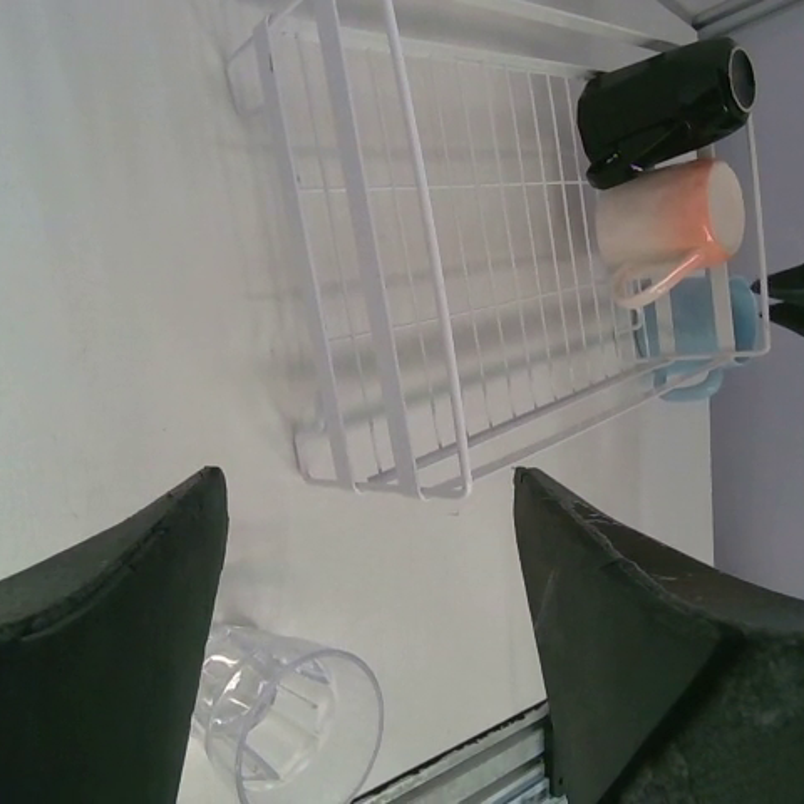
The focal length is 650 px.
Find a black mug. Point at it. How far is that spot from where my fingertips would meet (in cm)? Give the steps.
Where the fingertips would meet: at (368, 484), depth ≈ 14.9 cm
Black mug: at (647, 113), depth ≈ 49.2 cm
Forward = object depth − fingertip depth = 49.2 − 14.9 = 34.3 cm
Right of the fingertips ≈ 20.7 cm
Down from the fingertips ≈ -24.0 cm
Straight-line distance = √(forward² + right² + down²) = √(34.3² + 20.7² + (-24.0)²) = 46.7 cm
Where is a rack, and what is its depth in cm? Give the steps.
Location: (471, 342)
Edge pixels: (461, 44), (533, 452)
Size in the image = √((533 − 461)² + (452 − 44)²) = 414 px
Actual size ≈ 33.0 cm
Distance = focal length × actual size / size in the image = 650 × 33.0 / 414 = 51.8 cm
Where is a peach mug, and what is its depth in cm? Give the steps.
Location: (669, 225)
Edge pixels: (646, 172), (691, 272)
Size in the image = √((691 − 646)² + (272 − 172)²) = 110 px
Actual size ≈ 8.7 cm
Distance = focal length × actual size / size in the image = 650 × 8.7 / 110 = 51.4 cm
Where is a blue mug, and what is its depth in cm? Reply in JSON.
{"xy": [692, 297], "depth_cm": 60.6}
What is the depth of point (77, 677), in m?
0.075
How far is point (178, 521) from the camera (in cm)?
11.3
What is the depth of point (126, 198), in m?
0.340
